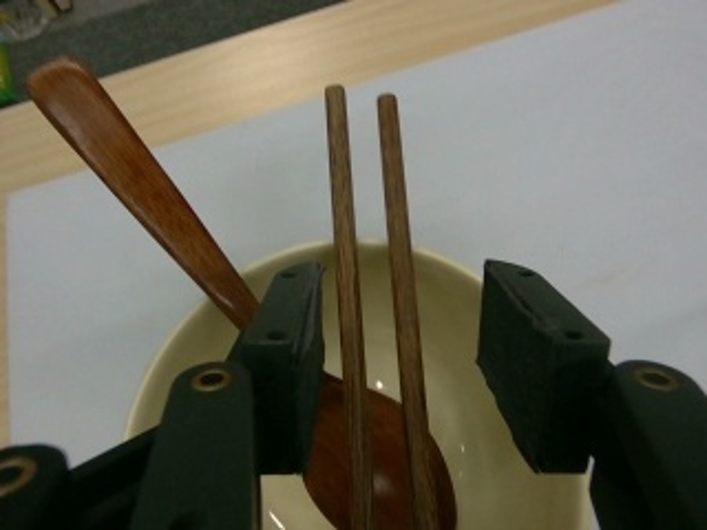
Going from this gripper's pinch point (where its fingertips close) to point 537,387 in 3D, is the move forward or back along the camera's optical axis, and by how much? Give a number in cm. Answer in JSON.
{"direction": "back", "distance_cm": 3.9}

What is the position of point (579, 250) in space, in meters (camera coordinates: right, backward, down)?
(0.102, -0.212, -0.006)

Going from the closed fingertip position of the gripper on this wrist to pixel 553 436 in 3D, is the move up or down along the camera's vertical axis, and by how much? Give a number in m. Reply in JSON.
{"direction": "down", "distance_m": 0.019}

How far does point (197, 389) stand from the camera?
6.6 centimetres

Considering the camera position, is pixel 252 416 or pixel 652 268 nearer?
pixel 252 416

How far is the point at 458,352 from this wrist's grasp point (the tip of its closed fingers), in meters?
0.060

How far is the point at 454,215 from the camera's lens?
22.5 cm

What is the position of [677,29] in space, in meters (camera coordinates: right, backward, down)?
(0.179, -0.259, -0.130)

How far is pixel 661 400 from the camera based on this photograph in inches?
2.39

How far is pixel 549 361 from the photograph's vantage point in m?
0.071

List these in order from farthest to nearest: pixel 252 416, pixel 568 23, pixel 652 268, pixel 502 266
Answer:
pixel 568 23 > pixel 652 268 > pixel 502 266 > pixel 252 416

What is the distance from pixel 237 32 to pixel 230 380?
137.6 cm

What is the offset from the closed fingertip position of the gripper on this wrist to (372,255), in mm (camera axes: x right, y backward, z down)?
(-6, -35, -11)

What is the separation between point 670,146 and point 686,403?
217 millimetres

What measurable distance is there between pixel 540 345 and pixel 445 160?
0.178 meters

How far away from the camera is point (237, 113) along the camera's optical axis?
0.288m

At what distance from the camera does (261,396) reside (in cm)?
7.4

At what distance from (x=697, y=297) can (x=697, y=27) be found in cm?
16.3

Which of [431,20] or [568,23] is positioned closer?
[568,23]

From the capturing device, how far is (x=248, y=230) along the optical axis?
232 millimetres

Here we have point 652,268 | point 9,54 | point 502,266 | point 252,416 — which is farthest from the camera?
point 9,54

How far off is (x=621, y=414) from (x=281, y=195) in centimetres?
19.8

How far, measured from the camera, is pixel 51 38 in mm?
1306

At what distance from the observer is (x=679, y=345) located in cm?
19.1

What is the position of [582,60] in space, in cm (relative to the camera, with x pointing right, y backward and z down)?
(12.4, -25.6, -11.1)

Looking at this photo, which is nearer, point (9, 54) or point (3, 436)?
point (3, 436)

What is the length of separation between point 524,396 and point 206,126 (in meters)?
0.259
